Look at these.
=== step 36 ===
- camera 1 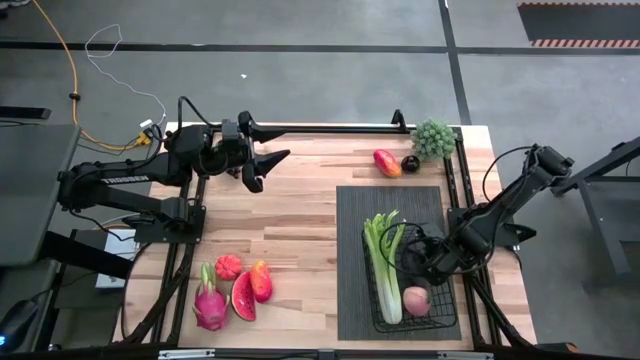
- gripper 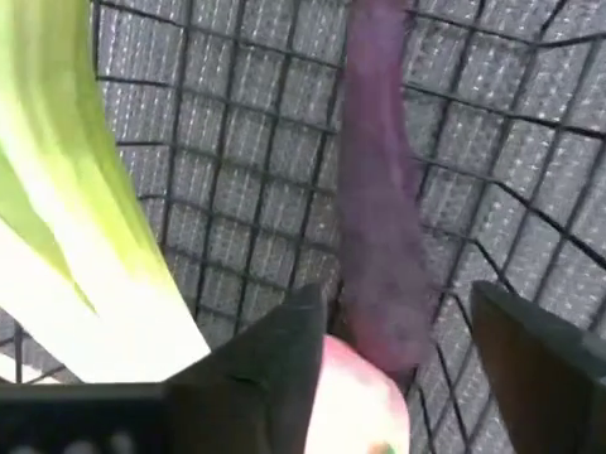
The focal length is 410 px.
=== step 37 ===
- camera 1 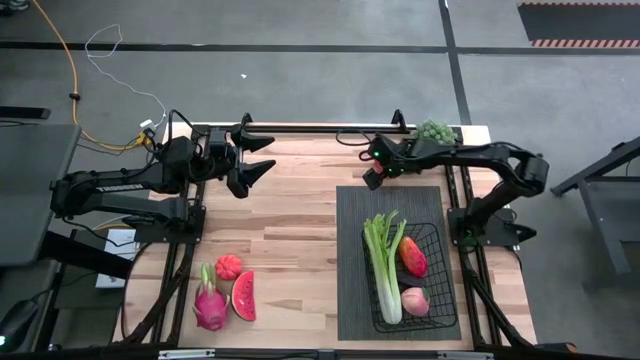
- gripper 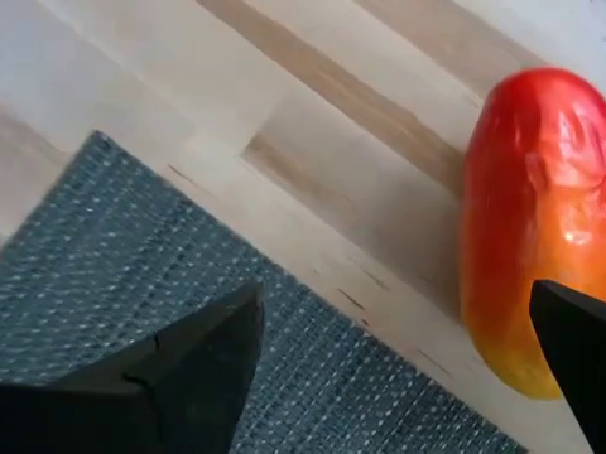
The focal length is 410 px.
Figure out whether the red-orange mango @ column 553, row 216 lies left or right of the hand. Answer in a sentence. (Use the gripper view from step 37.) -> Compared with the jaws, the red-orange mango @ column 553, row 216 is off to the right.
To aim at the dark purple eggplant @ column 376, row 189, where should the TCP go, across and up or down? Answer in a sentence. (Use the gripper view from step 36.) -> Aligning the claw with the dark purple eggplant @ column 376, row 189 in the gripper frame takes 0.5 cm left and 0.4 cm up.
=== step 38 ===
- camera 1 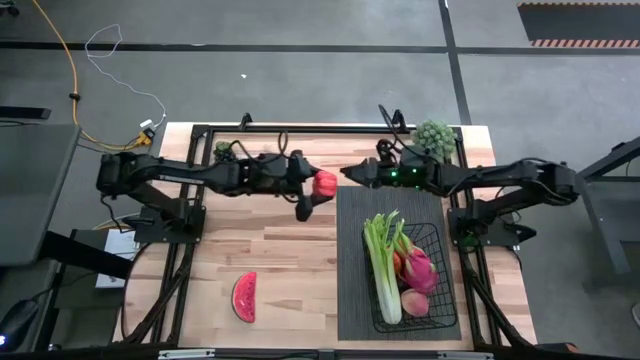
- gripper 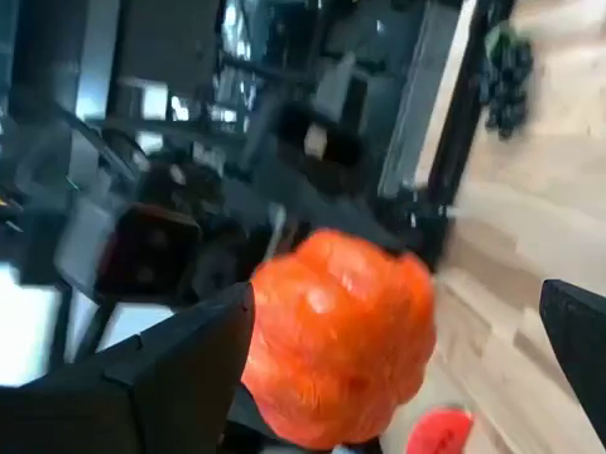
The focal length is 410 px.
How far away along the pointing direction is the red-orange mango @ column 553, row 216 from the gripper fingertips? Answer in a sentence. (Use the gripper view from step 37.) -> Along the tool axis, the red-orange mango @ column 553, row 216 sits beyond the tool tip by 2.3 cm.
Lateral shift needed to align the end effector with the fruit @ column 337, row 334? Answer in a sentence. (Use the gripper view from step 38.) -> Centering the tool tip on the fruit @ column 337, row 334 calls for a sideways translation of 2.0 cm left.
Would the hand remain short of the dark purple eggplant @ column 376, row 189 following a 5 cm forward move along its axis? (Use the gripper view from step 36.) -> Yep.
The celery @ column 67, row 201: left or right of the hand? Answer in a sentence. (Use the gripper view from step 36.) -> The side of the gripper that the celery @ column 67, row 201 is on is the left.
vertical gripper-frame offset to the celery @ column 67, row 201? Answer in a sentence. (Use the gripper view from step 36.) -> In the wrist camera image, the vertical offset of the celery @ column 67, row 201 from the gripper's pointing line is 2.6 cm up.
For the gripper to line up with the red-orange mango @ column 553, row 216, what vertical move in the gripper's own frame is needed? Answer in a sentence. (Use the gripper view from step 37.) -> On the wrist cam picture, the red-orange mango @ column 553, row 216 is away from where the fingers aim, vertically, by 1.5 cm up.
